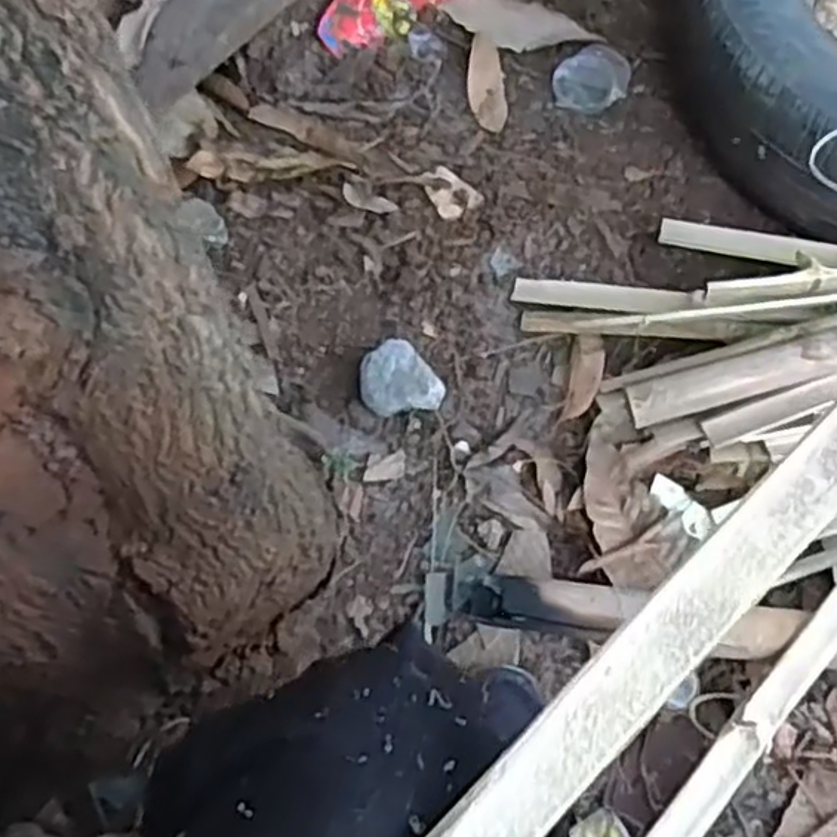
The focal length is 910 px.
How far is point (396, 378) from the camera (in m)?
0.865
